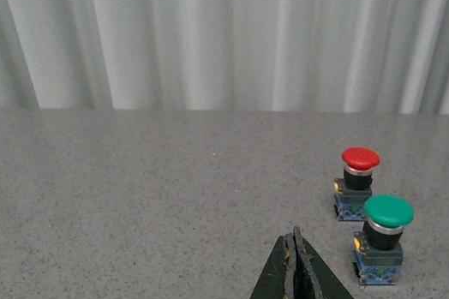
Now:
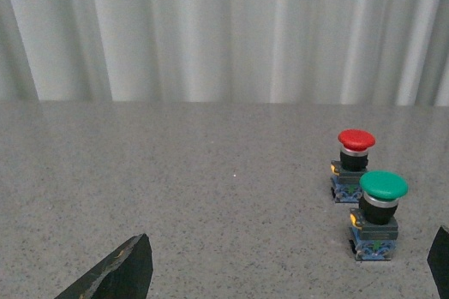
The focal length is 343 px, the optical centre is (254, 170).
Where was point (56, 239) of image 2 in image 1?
[56, 261]
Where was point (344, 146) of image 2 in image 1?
[348, 166]
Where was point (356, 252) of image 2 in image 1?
[360, 276]
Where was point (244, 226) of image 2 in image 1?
[246, 247]
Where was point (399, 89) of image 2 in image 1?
[403, 96]
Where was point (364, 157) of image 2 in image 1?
[368, 176]
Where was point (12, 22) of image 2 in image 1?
[12, 30]
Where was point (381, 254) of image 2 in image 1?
[386, 279]
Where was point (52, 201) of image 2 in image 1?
[52, 219]
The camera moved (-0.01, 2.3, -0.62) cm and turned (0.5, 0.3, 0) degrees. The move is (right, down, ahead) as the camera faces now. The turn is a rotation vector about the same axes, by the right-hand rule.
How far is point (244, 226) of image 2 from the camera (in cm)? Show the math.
In image 1: (246, 247)
Lens distortion: small
Corrected for the turn = (246, 247) rotated by (-0.5, -0.3, 0) degrees = (244, 250)
Shift in y = 250 - 226 = 24 px
Pixels from centre = 250 - 170 = 80 px
Depth = (focal length * move down - pixels from centre * move ahead) / shift = (343 * 2.3 - 80 * (-0.62)) / 24 = (788.9 - (-49.6)) / 24 = 838.5 / 24 = 34.9 cm
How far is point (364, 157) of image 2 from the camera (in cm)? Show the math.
In image 1: (368, 176)
Lens distortion: small
Corrected for the turn = (368, 176) rotated by (-0.5, -0.3, 0) degrees = (366, 179)
Shift in y = 179 - 157 = 22 px
Pixels from centre = 179 - 170 = 9 px
Depth = (focal length * move down - pixels from centre * move ahead) / shift = (343 * 2.3 - 9 * (-0.62)) / 22 = (788.9 - (-5.58)) / 22 = 794.48 / 22 = 36.1 cm
